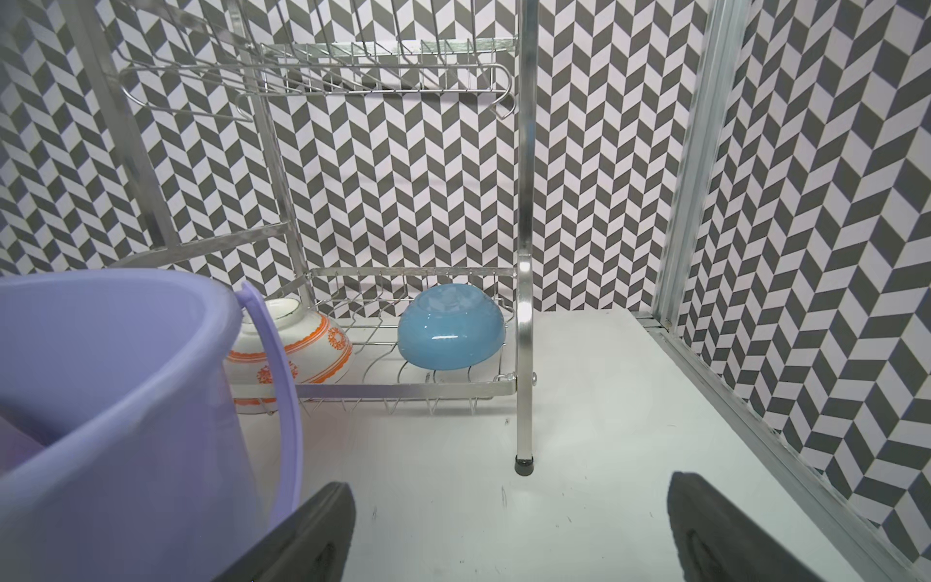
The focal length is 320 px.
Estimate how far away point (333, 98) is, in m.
0.433
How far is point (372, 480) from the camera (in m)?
0.262
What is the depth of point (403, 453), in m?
0.284
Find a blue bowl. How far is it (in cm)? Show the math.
Pixel: (452, 328)
Edges: (398, 327), (504, 327)
Size in pixels = 504 - 398 = 106 px
Real size ~ 10.4 cm
Depth = focal length * real size / size in pixels = 320 * 10.4 / 106 = 31.4 cm
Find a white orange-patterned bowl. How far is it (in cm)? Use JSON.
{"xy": [296, 347], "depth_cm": 26.5}
